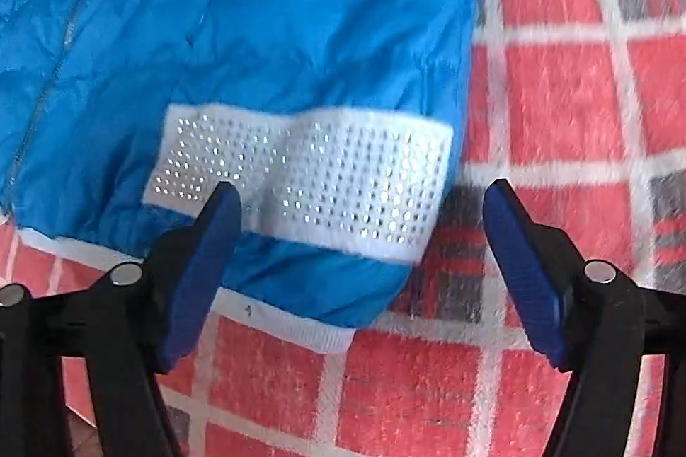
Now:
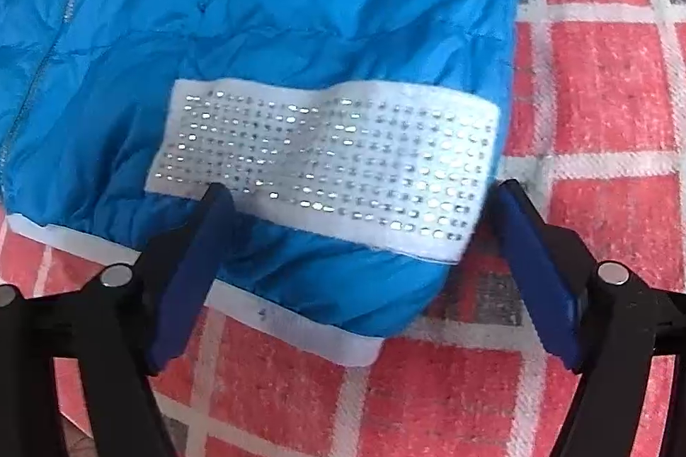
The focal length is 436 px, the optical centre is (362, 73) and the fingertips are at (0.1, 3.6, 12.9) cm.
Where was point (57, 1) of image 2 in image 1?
[57, 29]
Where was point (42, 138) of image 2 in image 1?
[50, 158]
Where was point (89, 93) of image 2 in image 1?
[94, 117]
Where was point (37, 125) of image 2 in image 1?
[44, 146]
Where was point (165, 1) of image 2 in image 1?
[157, 33]
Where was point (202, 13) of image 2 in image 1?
[191, 45]
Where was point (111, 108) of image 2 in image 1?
[114, 131]
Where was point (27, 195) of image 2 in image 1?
[37, 211]
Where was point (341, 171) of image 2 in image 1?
[315, 187]
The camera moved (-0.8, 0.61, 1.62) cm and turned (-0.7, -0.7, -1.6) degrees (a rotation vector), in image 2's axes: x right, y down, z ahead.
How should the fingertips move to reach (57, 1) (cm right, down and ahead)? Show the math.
In image 1: (57, 29)
Lens distortion: too large to triangulate
Depth by eye ~ 19.9 cm
Right of the camera ~ -17.2 cm
Down from the camera ~ -4.0 cm
Offset = (right, down, depth) - fingertips = (-17.2, -4.0, 19.9) - (0.1, 3.6, 12.9) = (-17.3, -7.6, 7.0) cm
If I closed now, would that point be between the fingertips? no
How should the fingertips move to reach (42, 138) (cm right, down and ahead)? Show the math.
In image 1: (50, 158)
Lens distortion: too large to triangulate
Depth by eye ~ 15.2 cm
Right of the camera ~ -14.1 cm
Down from the camera ~ 2.9 cm
Offset = (right, down, depth) - fingertips = (-14.1, 2.9, 15.2) - (0.1, 3.6, 12.9) = (-14.2, -0.7, 2.3) cm
If I closed now, would that point be between the fingertips? no
